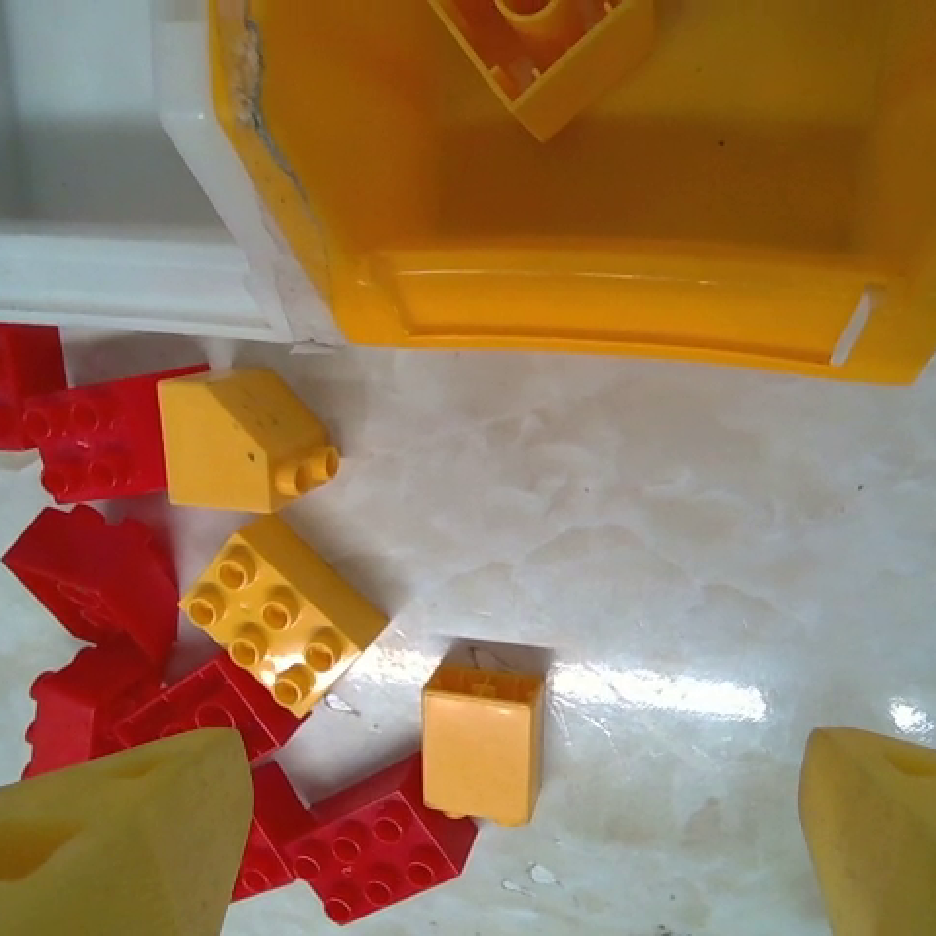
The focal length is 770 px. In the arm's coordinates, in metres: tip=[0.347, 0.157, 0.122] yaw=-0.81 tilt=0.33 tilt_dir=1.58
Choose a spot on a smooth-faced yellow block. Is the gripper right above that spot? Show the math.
Smooth-faced yellow block: at (482, 741)
Spot straight below the gripper: (628, 516)
Error right in the image ≈ -0.036 m
Error up in the image ≈ -0.062 m
Image right, in the arm's axes = (cos(yaw), sin(yaw)) = (cos(-0.81), sin(-0.81)) = (0.689, -0.724)
Image up, in the arm's axes = (-sin(yaw), cos(yaw)) = (0.724, 0.689)
Move = error right × image right + error up × image up = -0.036 × (0.689, -0.724) + (-0.062) × (0.724, 0.689) = (-0.070, -0.017) m
Goal = tip + move = (0.347, 0.157) + (-0.070, -0.017) = (0.277, 0.140) m
Length of the move = √((-0.070)² + (-0.017)²) = 0.072 m
Lined up (within 0.02 m)? 0.072 ≥ 0.02, so no
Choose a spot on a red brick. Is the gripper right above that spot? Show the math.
Red brick: at (375, 849)
Spot straight below the gripper: (628, 516)
Error right in the image ≈ -0.068 m
Error up in the image ≈ -0.099 m
Image right, in the arm's axes = (cos(yaw), sin(yaw)) = (cos(-0.81), sin(-0.81)) = (0.689, -0.724)
Image up, in the arm's axes = (-sin(yaw), cos(yaw)) = (0.724, 0.689)
Move = error right × image right + error up × image up = -0.068 × (0.689, -0.724) + (-0.099) × (0.724, 0.689) = (-0.119, -0.019) m
Goal = tip + move = (0.347, 0.157) + (-0.119, -0.019) = (0.228, 0.138) m
Length of the move = √((-0.119)² + (-0.019)²) = 0.121 m
Lined up (within 0.02 m)? 0.121 ≥ 0.02, so no
